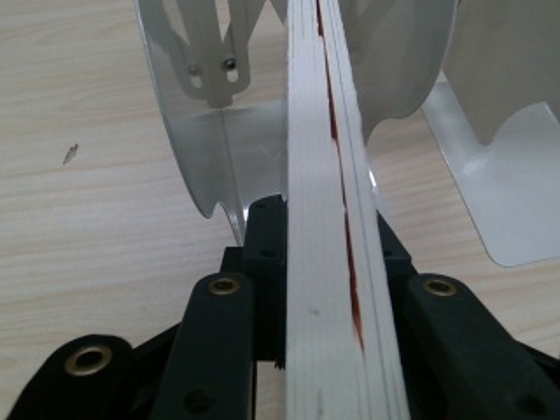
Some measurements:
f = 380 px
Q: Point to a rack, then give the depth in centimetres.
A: 538,202, 22.9cm
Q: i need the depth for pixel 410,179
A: 23.7cm
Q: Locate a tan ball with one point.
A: I can't spot any tan ball.
